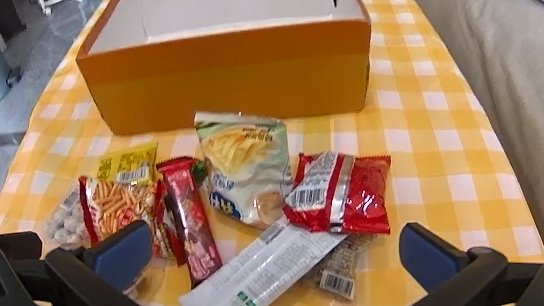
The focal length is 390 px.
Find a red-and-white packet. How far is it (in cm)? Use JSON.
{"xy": [338, 194], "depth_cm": 28.8}
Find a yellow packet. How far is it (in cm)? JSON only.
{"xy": [129, 167], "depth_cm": 36.3}
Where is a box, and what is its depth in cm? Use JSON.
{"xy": [269, 32], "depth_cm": 34.2}
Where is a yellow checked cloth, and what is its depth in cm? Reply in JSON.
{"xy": [451, 180], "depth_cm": 34.2}
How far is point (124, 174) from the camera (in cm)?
35.3
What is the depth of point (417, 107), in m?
0.41
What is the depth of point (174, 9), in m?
0.53
